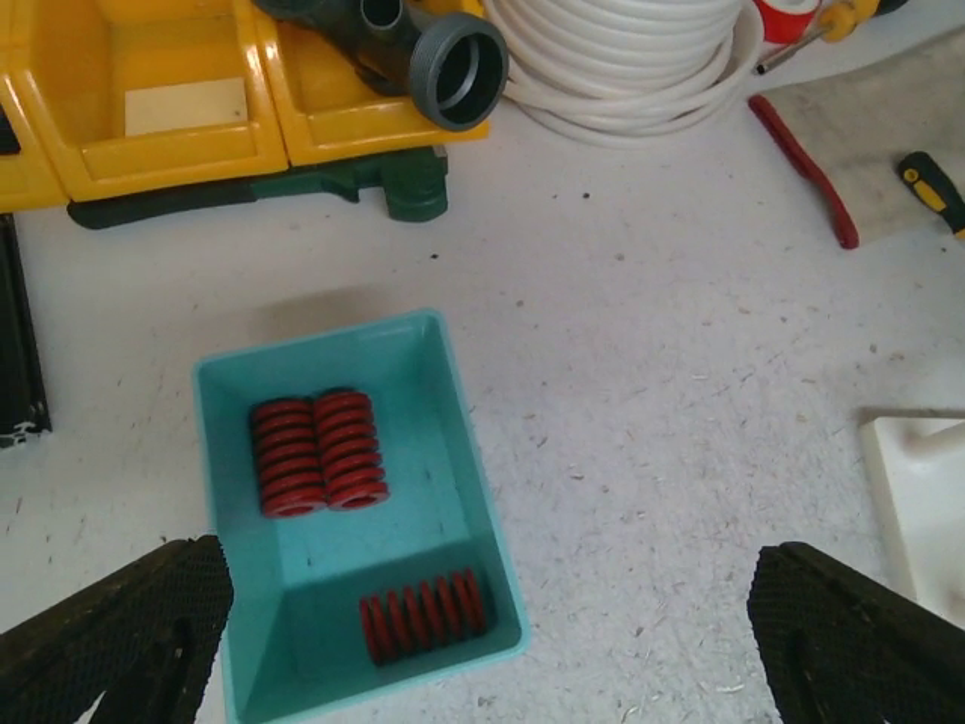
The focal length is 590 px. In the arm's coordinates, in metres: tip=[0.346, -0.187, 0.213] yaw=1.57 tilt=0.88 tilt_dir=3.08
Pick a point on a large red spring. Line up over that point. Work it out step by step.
Large red spring: pixel (441, 614)
Going straight down, the gripper lands at: (471, 615)
Gap right in the picture ≈ -0.014 m
Gap up in the picture ≈ 0.001 m
Picture right, in the arm's axes = (cos(yaw), sin(yaw)) = (cos(1.57), sin(1.57)) = (0.001, 1.000)
Picture up, in the arm's axes = (-sin(yaw), cos(yaw)) = (-1.000, 0.001)
Move = gap right × picture right + gap up × picture up = -0.014 × (0.001, 1.000) + 0.001 × (-1.000, 0.001) = (-0.001, -0.014) m
New position = tip + move = (0.346, -0.187) + (-0.001, -0.014) = (0.345, -0.201) m
Distance to move = √((-0.001)² + (-0.014)²) = 0.014 m
Lined up before moving (within 0.02 m)? 0.014 < 0.02, so yes
